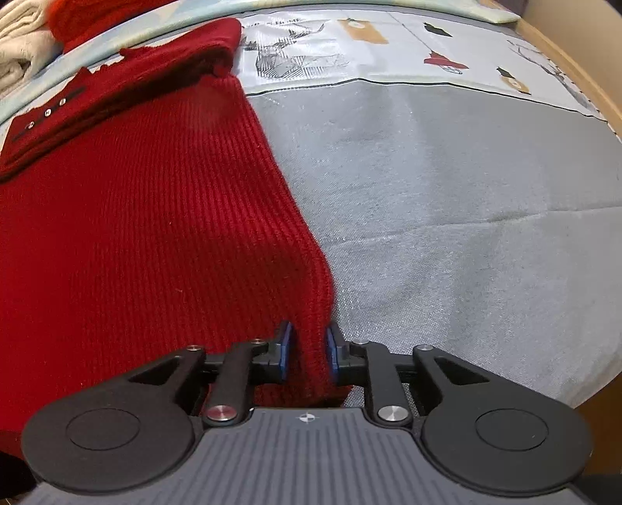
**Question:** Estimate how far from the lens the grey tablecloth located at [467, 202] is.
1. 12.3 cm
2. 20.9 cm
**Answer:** 2. 20.9 cm

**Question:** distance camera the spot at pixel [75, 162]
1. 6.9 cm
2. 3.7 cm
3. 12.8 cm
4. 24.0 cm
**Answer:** 4. 24.0 cm

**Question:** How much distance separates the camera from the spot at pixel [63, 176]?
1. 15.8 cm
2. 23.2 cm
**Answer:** 2. 23.2 cm

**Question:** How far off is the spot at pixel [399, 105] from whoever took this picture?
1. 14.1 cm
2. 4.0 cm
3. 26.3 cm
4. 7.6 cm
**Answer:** 3. 26.3 cm

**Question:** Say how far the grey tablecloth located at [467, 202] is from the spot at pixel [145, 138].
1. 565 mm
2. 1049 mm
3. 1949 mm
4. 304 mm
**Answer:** 4. 304 mm

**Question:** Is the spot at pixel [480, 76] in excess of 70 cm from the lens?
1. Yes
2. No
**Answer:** 2. No

